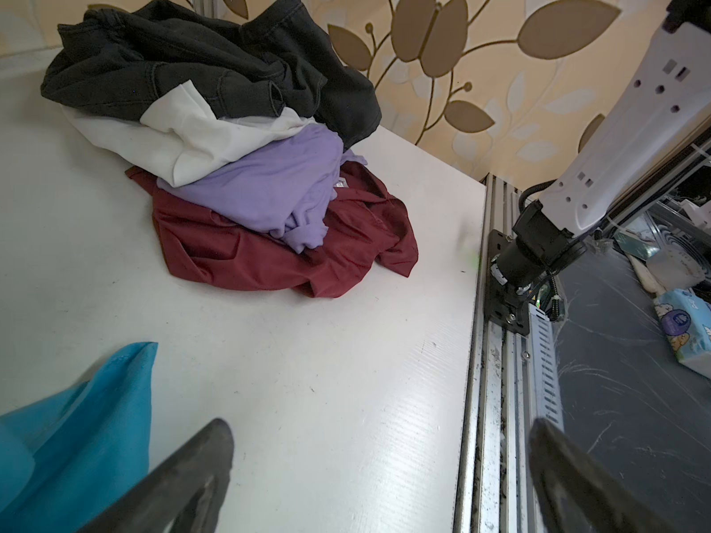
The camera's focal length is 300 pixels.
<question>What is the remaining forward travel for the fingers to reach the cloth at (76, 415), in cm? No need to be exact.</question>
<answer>about 9 cm</answer>
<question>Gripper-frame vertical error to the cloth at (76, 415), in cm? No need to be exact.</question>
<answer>down: 10 cm</answer>
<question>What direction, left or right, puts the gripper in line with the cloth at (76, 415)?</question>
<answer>left</answer>
